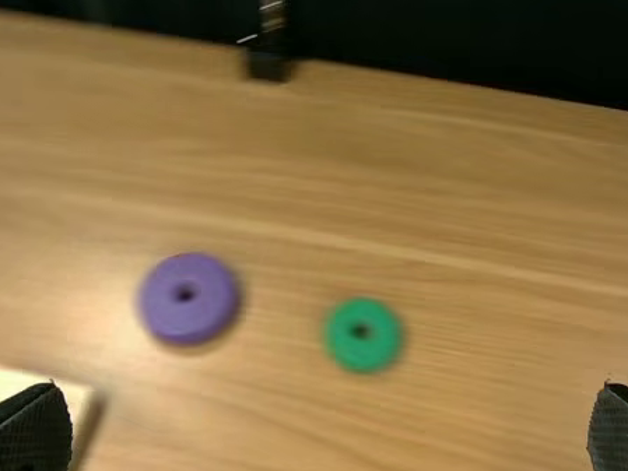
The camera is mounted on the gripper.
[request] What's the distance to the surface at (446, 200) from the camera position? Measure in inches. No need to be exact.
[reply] About 20 inches.
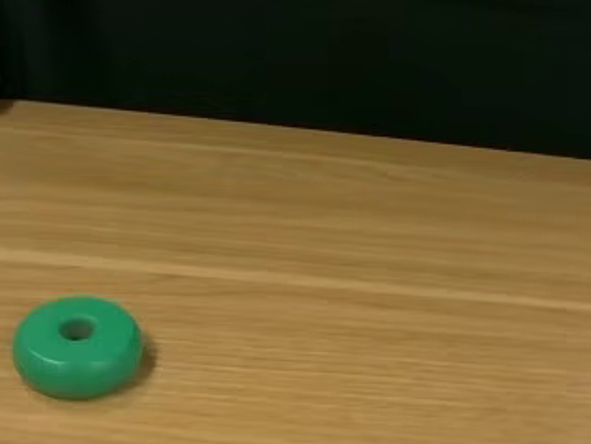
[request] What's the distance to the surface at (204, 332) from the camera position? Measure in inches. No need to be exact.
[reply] About 14 inches.
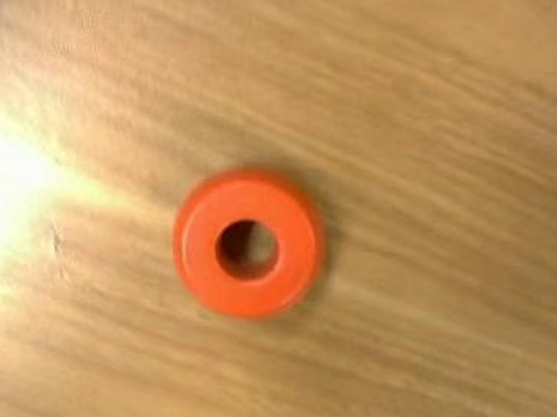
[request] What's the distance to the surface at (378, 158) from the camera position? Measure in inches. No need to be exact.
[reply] About 7 inches.
